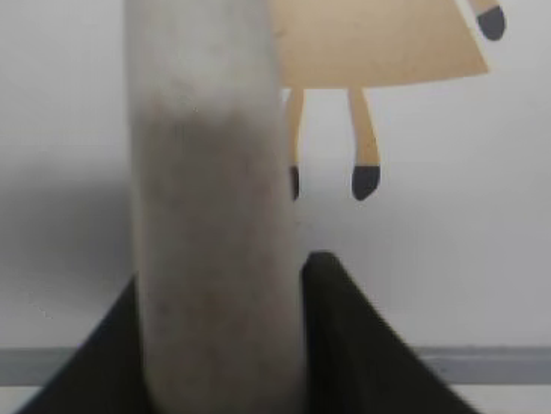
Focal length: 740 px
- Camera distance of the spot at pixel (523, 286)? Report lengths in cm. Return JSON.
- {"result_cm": 15.5}
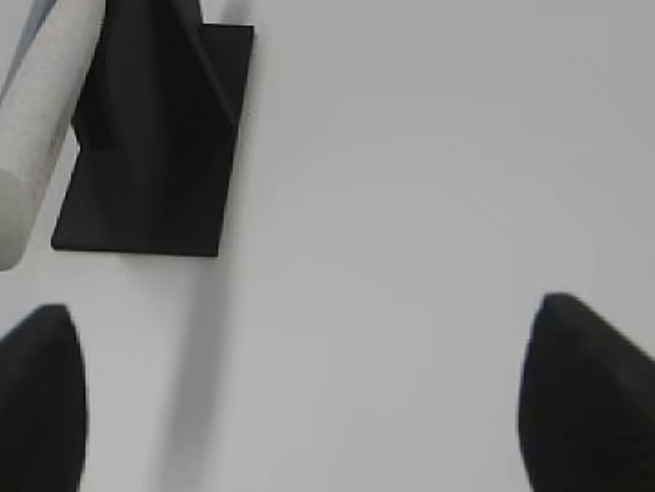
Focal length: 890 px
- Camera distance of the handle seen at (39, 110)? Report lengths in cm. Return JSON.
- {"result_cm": 27.8}
